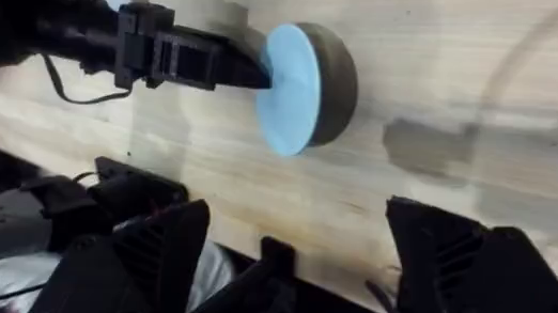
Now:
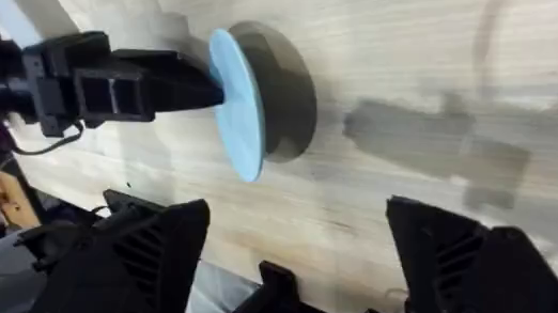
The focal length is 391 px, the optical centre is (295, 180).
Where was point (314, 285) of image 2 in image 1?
[314, 261]
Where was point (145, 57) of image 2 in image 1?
[207, 36]
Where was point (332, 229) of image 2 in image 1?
[344, 209]
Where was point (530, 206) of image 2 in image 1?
[517, 199]
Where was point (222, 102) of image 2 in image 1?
[270, 87]
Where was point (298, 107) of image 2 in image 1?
[339, 101]
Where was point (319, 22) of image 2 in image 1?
[375, 36]
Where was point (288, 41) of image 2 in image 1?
[343, 46]
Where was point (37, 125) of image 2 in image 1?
[29, 83]
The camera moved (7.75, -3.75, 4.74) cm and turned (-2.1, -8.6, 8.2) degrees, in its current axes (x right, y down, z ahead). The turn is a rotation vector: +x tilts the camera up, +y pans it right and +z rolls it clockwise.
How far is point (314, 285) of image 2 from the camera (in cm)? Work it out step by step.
In image 1: (314, 261)
Lens distortion: small
Without the rotation = (314, 261) rotated by (2.1, 8.6, -8.2) degrees = (384, 240)
Shift in x = 384 - 314 = 70 px
Pixels from centre = 384 - 295 = 89 px
Depth = (focal length * move right - pixels from centre * move ahead) / shift = (391 * 7.75 - 89 * 4.74) / 70 = (3030.25 - 421.86) / 70 = 2608.39 / 70 = 37.3 cm
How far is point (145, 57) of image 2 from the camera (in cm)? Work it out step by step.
In image 1: (207, 36)
Lens distortion: small
Without the rotation = (207, 36) rotated by (2.1, 8.6, -8.2) degrees = (246, 33)
Shift in x = 246 - 145 = 101 px
Pixels from centre = 246 - 295 = -49 px
Depth = (focal length * move right - pixels from centre * move ahead) / shift = (391 * 7.75 - (-49) * 4.74) / 101 = (3030.25 - (-232.26)) / 101 = 3262.51 / 101 = 32.3 cm
